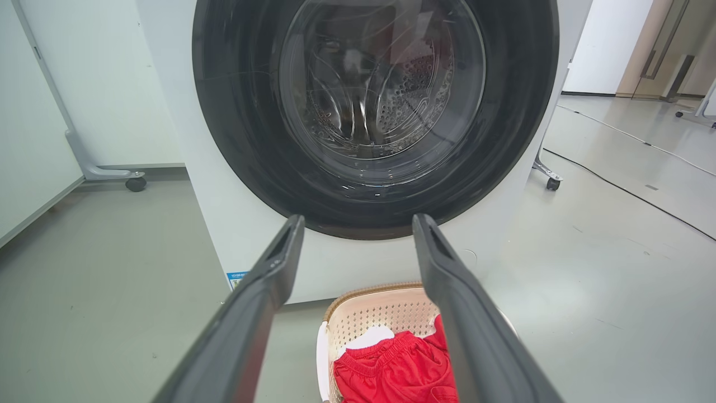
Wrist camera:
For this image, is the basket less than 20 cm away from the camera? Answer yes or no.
no
